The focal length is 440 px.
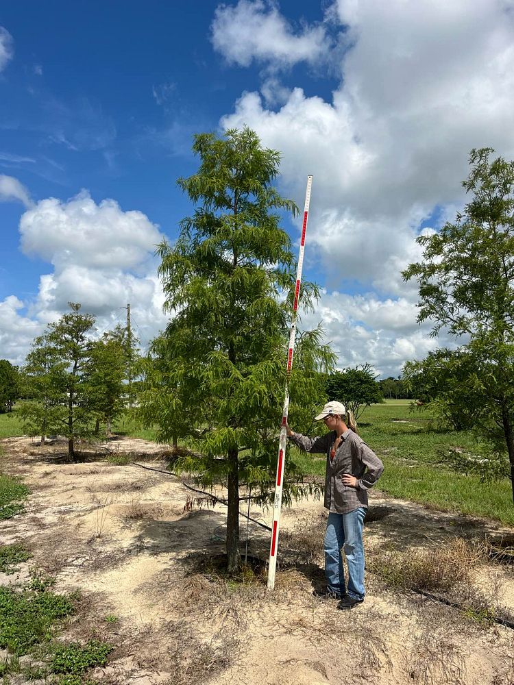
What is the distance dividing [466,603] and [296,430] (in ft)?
8.86

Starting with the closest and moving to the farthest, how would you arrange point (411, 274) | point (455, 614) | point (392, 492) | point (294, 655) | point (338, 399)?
1. point (294, 655)
2. point (455, 614)
3. point (411, 274)
4. point (392, 492)
5. point (338, 399)

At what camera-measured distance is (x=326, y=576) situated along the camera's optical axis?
17.3 ft

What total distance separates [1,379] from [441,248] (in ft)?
182

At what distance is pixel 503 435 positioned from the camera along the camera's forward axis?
7.19m

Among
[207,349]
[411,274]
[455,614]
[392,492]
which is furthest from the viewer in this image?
[392,492]

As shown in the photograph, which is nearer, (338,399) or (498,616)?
(498,616)

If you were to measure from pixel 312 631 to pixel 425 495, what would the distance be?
843cm

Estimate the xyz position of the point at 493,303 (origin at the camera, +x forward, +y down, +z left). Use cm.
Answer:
(673, -60, -360)

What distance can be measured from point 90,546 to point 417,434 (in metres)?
25.6

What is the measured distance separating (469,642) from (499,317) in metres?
4.41

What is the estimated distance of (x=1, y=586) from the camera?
5973 millimetres

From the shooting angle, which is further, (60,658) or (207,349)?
(207,349)

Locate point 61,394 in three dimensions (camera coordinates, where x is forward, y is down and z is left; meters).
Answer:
(16.28, 1.91, 7.22)

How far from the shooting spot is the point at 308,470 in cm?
1552

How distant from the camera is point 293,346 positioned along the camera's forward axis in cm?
545

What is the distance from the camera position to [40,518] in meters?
9.34

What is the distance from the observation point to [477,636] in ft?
14.1

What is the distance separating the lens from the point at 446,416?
7059 mm

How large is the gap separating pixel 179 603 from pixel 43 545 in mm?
3708

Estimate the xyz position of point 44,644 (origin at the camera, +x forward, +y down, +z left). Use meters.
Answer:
(4.47, 3.06, 2.15)

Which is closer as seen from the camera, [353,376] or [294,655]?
[294,655]

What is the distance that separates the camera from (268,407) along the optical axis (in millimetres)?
5477
